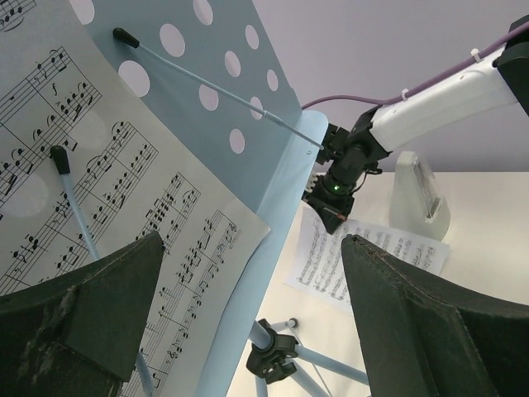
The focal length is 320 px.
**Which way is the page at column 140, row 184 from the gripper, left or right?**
left

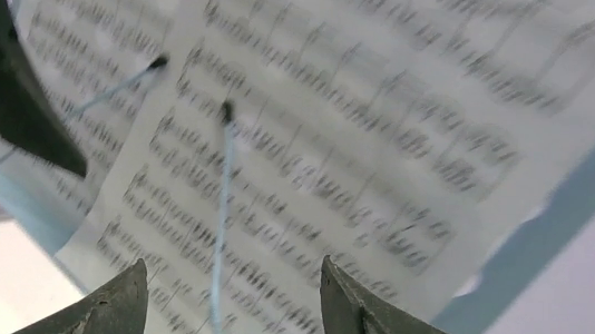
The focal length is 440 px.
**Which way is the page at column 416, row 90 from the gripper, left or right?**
right

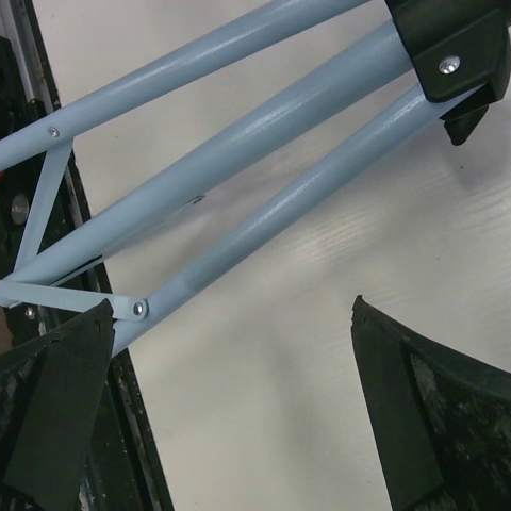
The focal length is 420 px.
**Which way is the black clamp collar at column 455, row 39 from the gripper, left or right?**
right

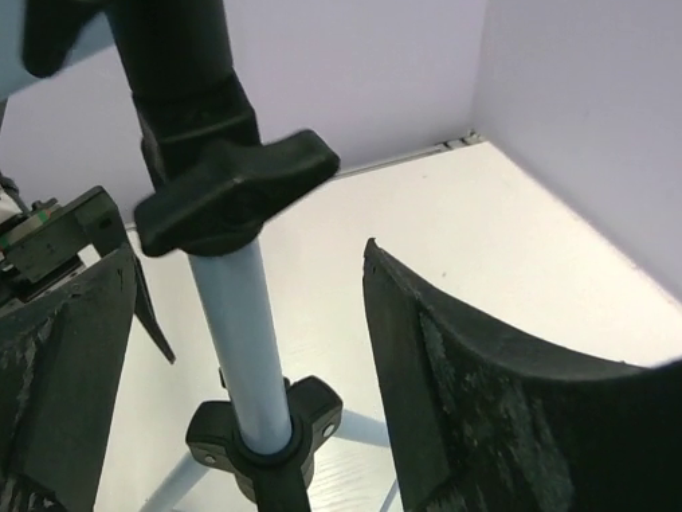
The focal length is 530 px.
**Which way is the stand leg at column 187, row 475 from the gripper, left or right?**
left

